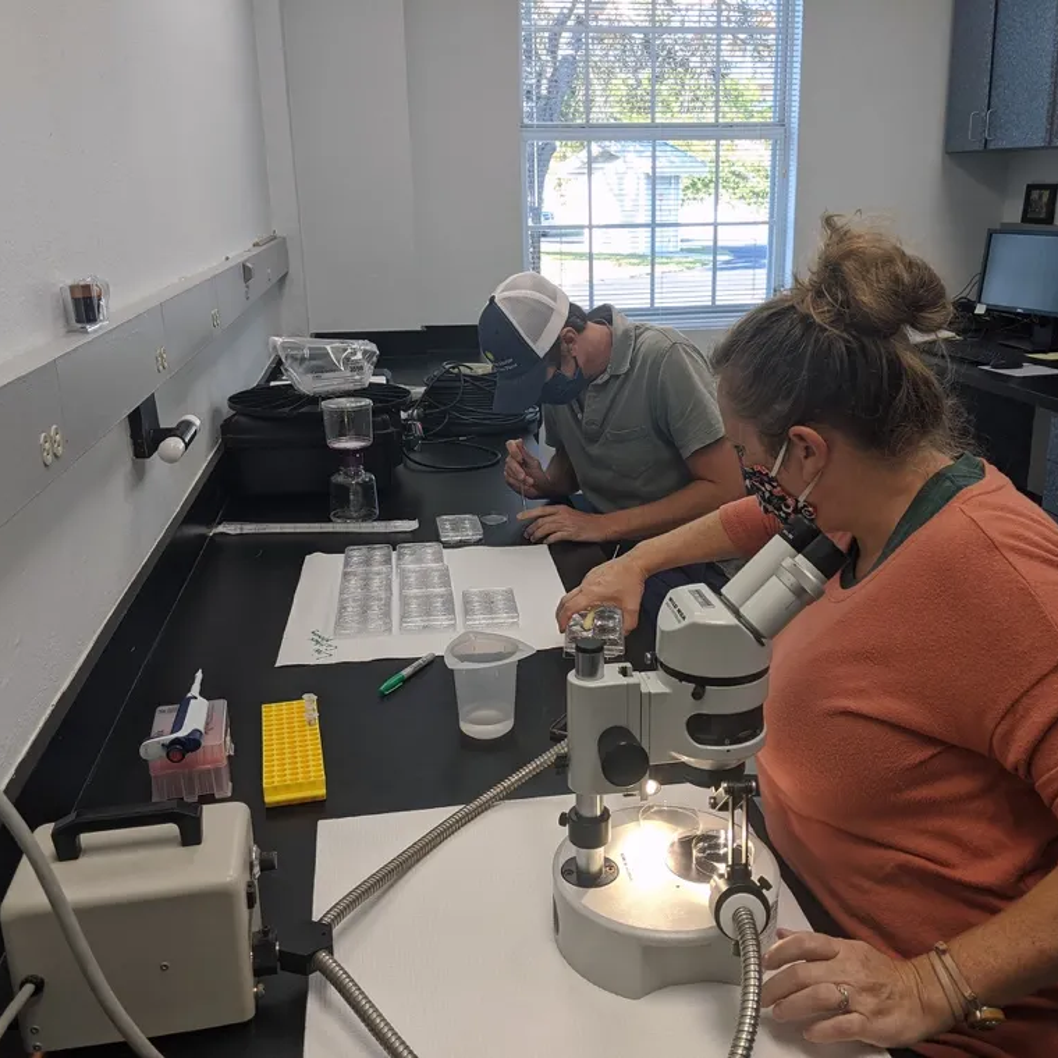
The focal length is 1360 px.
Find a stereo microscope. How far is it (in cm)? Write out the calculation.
Location: (702, 728)
Opposite edges: (617, 990), (795, 521)
Apparent size = sqrt((795 - 617)^2 + (990 - 521)^2) = 502 px
True size ≈ 45.0 cm
Distance = focal length * true size / apparent size = 1360 * 45.0 / 502 = 121.9 cm
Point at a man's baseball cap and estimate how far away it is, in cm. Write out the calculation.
Location: (521, 337)
Opposite edges: (508, 414), (532, 273)
Apparent size = sqrt((532 - 508)^2 + (414 - 273)^2) = 143 px
True size ≈ 24.4 cm
Distance = focal length * true size / apparent size = 1360 * 24.4 / 143 = 232.1 cm
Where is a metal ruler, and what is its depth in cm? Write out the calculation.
Location: (315, 528)
Opposite edges: (212, 531), (416, 526)
Apparent size = sqrt((416 - 212)^2 + (531 - 526)^2) = 204 px
True size ≈ 34.0 cm
Distance = focal length * true size / apparent size = 1360 * 34.0 / 204 = 226.7 cm
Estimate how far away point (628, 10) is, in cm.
405.0
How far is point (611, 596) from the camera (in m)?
1.776
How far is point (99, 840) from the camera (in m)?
1.203
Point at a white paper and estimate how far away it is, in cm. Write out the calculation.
Location: (397, 643)
Opposite edges: (287, 629), (563, 585)
Apparent size = sqrt((563 - 287)^2 + (629 - 585)^2) = 279 px
True size ≈ 39.2 cm
Distance = focal length * true size / apparent size = 1360 * 39.2 / 279 = 191.1 cm
